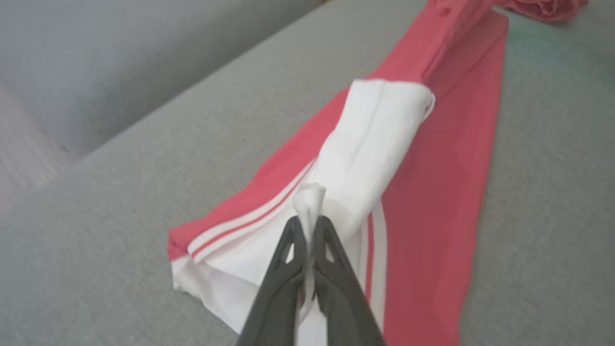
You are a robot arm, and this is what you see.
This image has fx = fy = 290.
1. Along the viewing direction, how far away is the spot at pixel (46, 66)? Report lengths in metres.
0.437 m or so.
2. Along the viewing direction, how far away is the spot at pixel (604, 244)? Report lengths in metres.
0.198 m or so.
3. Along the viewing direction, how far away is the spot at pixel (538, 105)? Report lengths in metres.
0.274 m or so.
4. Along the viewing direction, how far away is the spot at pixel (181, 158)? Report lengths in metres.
0.256 m or so.
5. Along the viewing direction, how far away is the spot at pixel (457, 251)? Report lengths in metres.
0.186 m or so.
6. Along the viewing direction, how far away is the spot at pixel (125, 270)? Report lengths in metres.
0.193 m or so.
